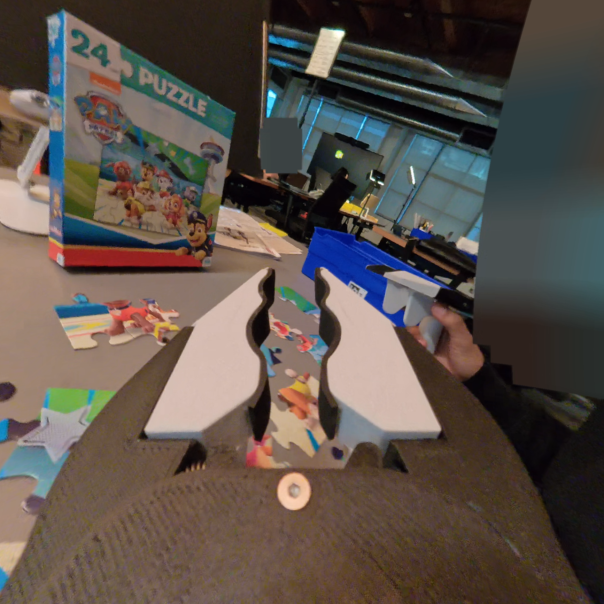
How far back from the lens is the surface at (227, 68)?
42.6 cm
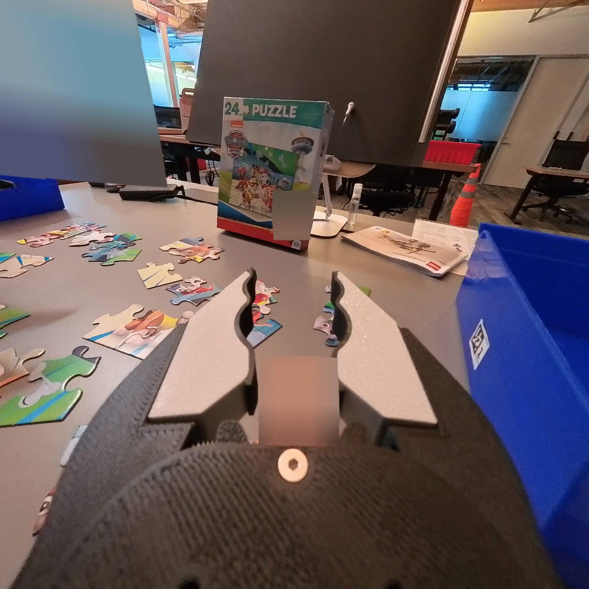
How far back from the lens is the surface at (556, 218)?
373.4 cm
